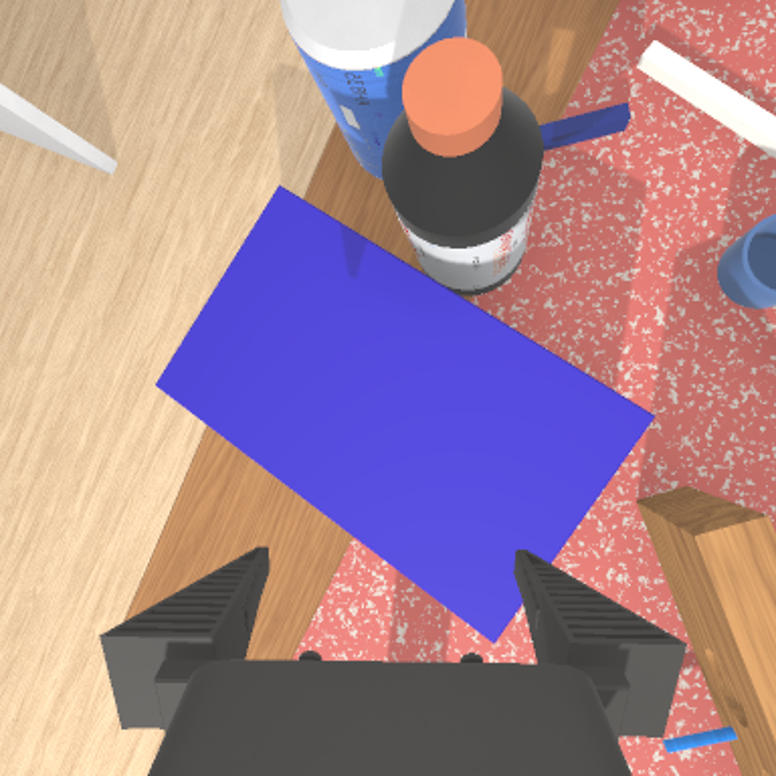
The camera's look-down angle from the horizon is 78°.
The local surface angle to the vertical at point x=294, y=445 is 90°.
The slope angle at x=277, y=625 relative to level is 0°.
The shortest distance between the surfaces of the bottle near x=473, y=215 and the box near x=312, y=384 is 1 centimeter.
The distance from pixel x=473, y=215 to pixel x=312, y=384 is 10 centimeters.
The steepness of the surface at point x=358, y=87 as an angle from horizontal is 90°.
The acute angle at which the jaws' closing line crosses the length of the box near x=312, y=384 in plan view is 34°.
